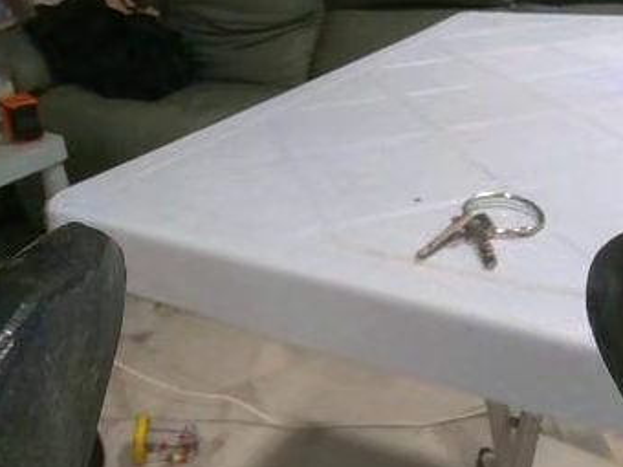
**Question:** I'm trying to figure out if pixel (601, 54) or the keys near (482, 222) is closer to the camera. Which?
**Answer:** The keys near (482, 222), by the look of it.

